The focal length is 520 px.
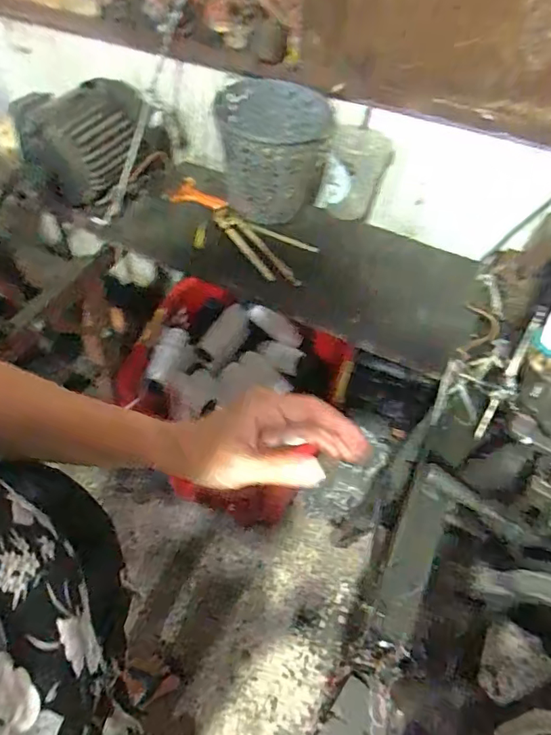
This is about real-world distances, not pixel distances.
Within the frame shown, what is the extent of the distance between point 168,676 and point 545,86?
4.383 ft

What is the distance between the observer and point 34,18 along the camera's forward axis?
3.224 feet

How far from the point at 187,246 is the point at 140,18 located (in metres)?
0.457

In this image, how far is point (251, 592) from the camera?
128.0 cm

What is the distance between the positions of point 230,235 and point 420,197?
40.0 centimetres

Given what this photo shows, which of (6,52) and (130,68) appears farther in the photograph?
(6,52)

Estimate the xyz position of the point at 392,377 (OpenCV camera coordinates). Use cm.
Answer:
(31.4, 2.6, 139.2)

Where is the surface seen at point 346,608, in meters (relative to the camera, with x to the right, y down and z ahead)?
(0.174, 0.588, 1.263)

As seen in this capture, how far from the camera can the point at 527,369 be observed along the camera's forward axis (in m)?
0.603

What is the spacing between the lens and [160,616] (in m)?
1.234

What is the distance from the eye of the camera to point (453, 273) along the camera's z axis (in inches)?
36.57

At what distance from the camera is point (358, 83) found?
915 millimetres

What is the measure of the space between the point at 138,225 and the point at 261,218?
0.738 ft

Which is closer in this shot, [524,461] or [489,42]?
[524,461]

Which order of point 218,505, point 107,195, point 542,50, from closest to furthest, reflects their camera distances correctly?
point 542,50 < point 107,195 < point 218,505

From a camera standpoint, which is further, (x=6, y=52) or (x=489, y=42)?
(x=6, y=52)

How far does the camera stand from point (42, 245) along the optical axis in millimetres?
972

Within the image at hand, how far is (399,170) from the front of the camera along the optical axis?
100.9 cm

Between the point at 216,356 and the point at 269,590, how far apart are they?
59.6 cm

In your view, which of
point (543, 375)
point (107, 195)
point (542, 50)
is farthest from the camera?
point (107, 195)

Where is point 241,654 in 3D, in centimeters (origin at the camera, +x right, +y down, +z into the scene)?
(-7.7, 66.4, 119.8)

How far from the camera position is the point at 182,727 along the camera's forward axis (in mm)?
1096

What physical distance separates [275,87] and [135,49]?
0.274m
